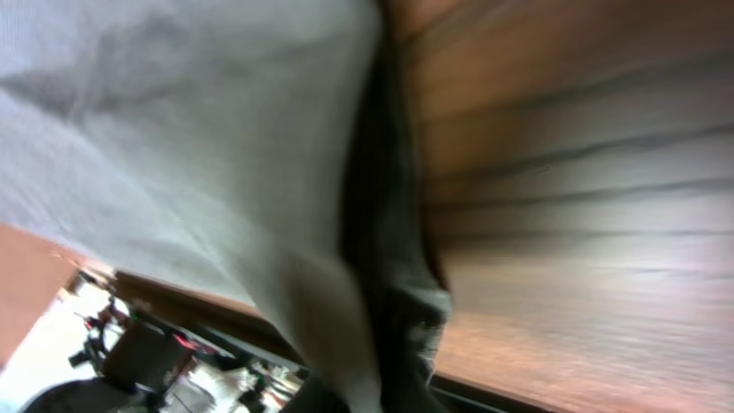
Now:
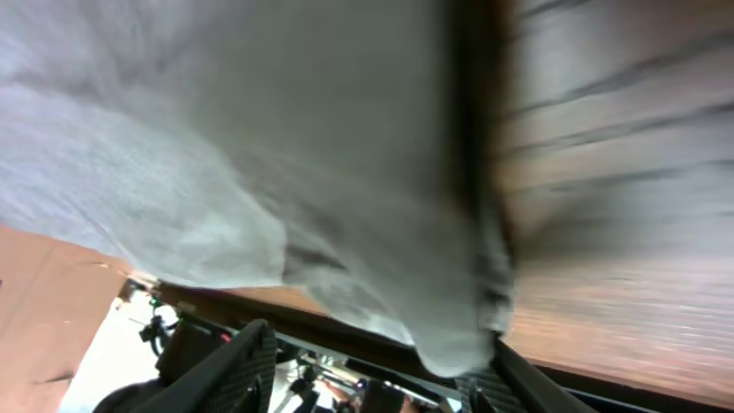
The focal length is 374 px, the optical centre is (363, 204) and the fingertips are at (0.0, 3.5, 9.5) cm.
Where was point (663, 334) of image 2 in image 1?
[561, 361]
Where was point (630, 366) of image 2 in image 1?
[544, 390]
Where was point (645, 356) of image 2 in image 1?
[553, 381]
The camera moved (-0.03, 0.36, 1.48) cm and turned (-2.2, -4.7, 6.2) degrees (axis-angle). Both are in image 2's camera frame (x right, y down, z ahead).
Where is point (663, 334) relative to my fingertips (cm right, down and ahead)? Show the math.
In image 1: (561, 361)
Lens distortion: small
Without the rotation = (561, 361) rotated by (2.2, 4.7, -6.2) degrees = (615, 327)
Parallax in x = 615 - 663 = -48 px
Pixels from centre = 615 - 363 = 252 px
Depth = (focal length * move right - pixels from centre * move ahead) / parallax = (374 * (-0.03) - 252 * 1.48) / (-48) = (-11.22 - 372.96) / (-48) = -384.18 / (-48) = 8.0 cm
Right of the camera = (x - centre x) * depth / focal length = (663 - 363) * 8.0 / 374 = 6.4 cm
Down from the camera = (y - centre y) * depth / focal length = (334 - 204) * 8.0 / 374 = 2.8 cm
From the fingertips = (right, down, depth) - fingertips = (6.4, 2.8, 8.0) - (0.0, 3.5, 9.5) = (6.4, -0.7, -1.5) cm
Would the fingertips close on that exact spot? no
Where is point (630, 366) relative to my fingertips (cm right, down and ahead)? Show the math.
In image 1: (544, 390)
Lens distortion: small
Without the rotation = (544, 390) rotated by (2.2, 4.7, -6.2) degrees = (599, 358)
Parallax in x = 599 - 630 = -31 px
Pixels from centre = 599 - 363 = 236 px
Depth = (focal length * move right - pixels from centre * move ahead) / parallax = (374 * (-0.03) - 236 * 1.48) / (-31) = (-11.22 - 349.28) / (-31) = -360.5 / (-31) = 11.6 cm
Right of the camera = (x - centre x) * depth / focal length = (630 - 363) * 11.6 / 374 = 8.3 cm
Down from the camera = (y - centre y) * depth / focal length = (366 - 204) * 11.6 / 374 = 5.0 cm
From the fingertips = (right, down, depth) - fingertips = (8.3, 5.0, 11.6) - (0.0, 3.5, 9.5) = (8.3, 1.5, 2.1) cm
Would the fingertips close on that exact spot? no
